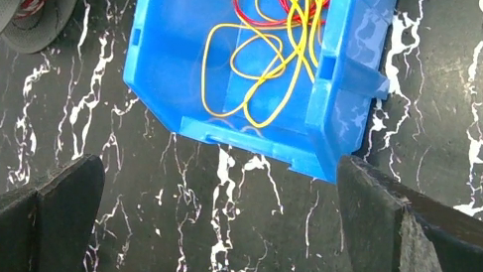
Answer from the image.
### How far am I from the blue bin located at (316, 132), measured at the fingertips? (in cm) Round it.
It's 9 cm.

